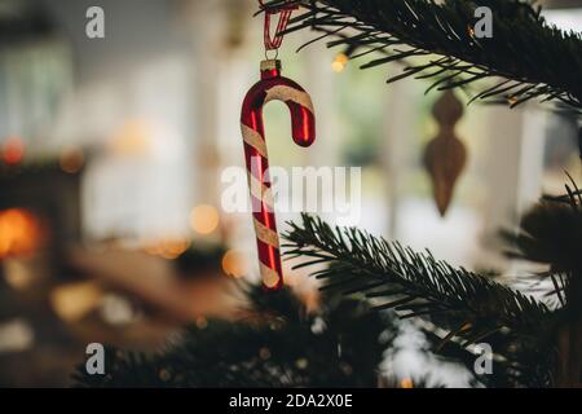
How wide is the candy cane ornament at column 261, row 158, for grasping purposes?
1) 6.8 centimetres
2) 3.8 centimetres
2
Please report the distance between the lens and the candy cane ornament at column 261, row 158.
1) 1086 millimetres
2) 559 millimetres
2
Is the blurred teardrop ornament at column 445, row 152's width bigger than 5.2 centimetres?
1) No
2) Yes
1
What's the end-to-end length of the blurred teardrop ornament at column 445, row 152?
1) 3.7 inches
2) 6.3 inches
1
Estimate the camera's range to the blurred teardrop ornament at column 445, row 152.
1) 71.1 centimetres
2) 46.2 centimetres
1
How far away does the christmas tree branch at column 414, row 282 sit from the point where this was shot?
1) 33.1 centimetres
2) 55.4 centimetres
2
